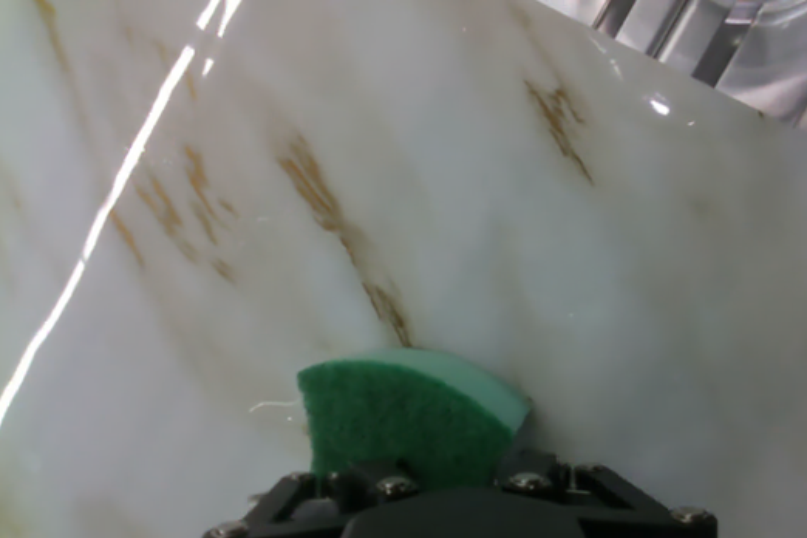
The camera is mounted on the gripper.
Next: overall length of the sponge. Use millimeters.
63
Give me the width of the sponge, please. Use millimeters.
34
